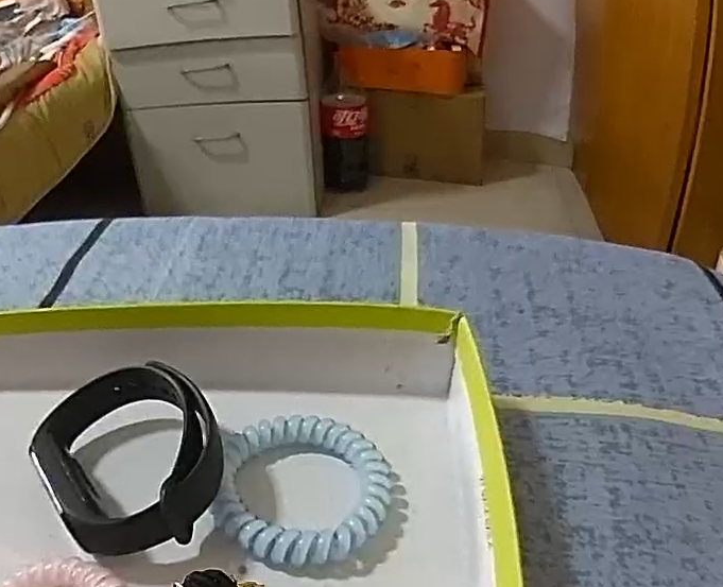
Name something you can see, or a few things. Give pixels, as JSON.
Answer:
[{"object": "light blue coil tie", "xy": [307, 496]}, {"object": "black band", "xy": [126, 464]}]

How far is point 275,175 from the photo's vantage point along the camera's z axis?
1.35m

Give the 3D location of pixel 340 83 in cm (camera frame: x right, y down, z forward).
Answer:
(-2.7, -48.3, 145.1)

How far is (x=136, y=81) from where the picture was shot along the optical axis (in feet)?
4.02

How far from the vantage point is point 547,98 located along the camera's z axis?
164.6 cm

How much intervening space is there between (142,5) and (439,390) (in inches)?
45.68

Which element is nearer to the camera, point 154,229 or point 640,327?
point 640,327

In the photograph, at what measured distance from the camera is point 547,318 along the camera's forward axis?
260 millimetres

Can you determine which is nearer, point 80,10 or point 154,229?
point 154,229

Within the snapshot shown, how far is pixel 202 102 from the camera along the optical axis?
4.125ft

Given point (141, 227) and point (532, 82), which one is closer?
point (141, 227)

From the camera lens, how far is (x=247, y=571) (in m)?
0.16

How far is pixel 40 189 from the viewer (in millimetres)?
1033

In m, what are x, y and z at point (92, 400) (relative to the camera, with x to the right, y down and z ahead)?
(-0.085, 0.033, 0.193)

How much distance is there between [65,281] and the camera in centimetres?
27.8

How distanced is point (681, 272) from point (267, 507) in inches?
9.30

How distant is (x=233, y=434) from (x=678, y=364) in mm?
178

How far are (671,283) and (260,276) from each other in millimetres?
192
